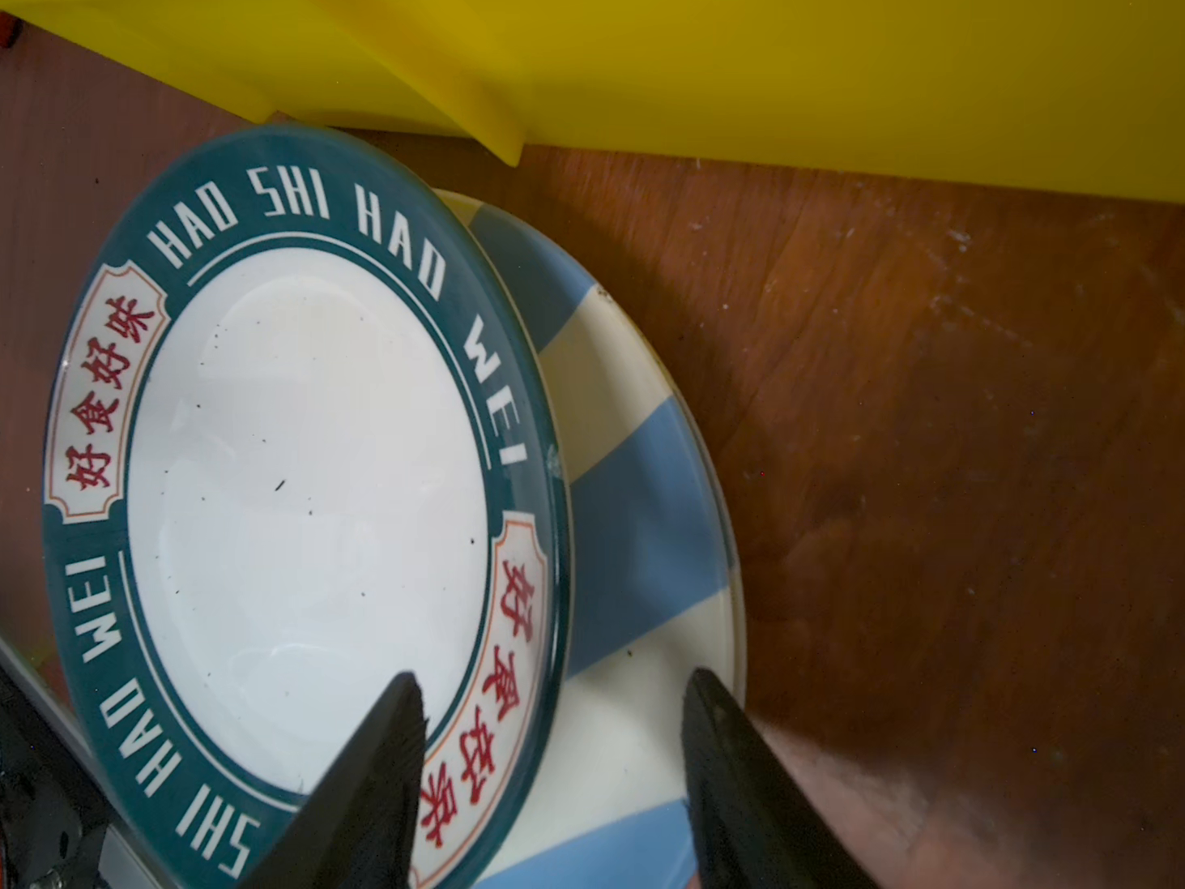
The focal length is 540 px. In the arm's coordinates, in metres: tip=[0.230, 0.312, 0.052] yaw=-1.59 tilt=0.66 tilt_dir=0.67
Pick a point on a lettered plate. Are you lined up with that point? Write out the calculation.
Lettered plate: at (310, 529)
Spot straight below the gripper: (610, 631)
Offset right in the image ≈ -0.092 m
Offset up in the image ≈ 0.014 m
Image right, in the arm's axes = (cos(yaw), sin(yaw)) = (cos(-1.59), sin(-1.59)) = (-0.019, -1.000)
Image up, in the arm's axes = (-sin(yaw), cos(yaw)) = (1.000, -0.019)
Move = offset right × image right + offset up × image up = -0.092 × (-0.019, -1.000) + 0.014 × (1.000, -0.019) = (0.016, 0.092) m
Target = tip + move = (0.230, 0.312) + (0.016, 0.092) = (0.246, 0.404) m
Length of the move = √(0.016² + 0.092²) = 0.093 m
Lined up (within 0.02 m)? 0.093 ≥ 0.02, so no
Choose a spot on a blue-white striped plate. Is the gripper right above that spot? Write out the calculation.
Blue-white striped plate: at (602, 830)
Spot straight below the gripper: (610, 631)
Offset right in the image ≈ -0.001 m
Offset up in the image ≈ -0.042 m
Image right, in the arm's axes = (cos(yaw), sin(yaw)) = (cos(-1.59), sin(-1.59)) = (-0.019, -1.000)
Image up, in the arm's axes = (-sin(yaw), cos(yaw)) = (1.000, -0.019)
Move = offset right × image right + offset up × image up = -0.001 × (-0.019, -1.000) + (-0.042) × (1.000, -0.019) = (-0.042, 0.002) m
Target = tip + move = (0.230, 0.312) + (-0.042, 0.002) = (0.188, 0.314) m
Length of the move = √((-0.042)² + 0.002²) = 0.042 m
Lined up (within 0.02 m)? 0.042 ≥ 0.02, so no
